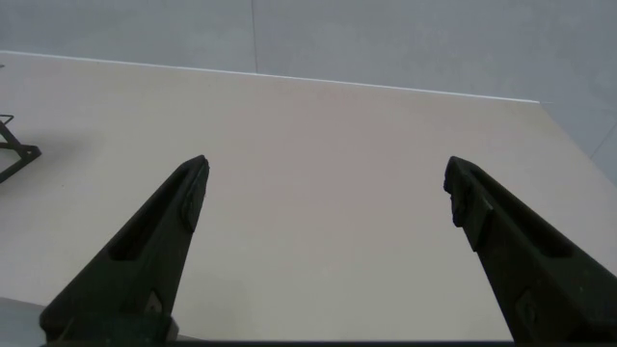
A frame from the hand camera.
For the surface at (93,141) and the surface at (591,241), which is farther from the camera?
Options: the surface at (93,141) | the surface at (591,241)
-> the surface at (93,141)
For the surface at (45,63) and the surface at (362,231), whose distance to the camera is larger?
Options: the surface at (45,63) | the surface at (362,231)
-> the surface at (45,63)
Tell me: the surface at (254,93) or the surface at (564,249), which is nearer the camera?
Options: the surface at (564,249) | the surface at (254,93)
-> the surface at (564,249)
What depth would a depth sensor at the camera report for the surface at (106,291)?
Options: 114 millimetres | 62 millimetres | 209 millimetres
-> 62 millimetres
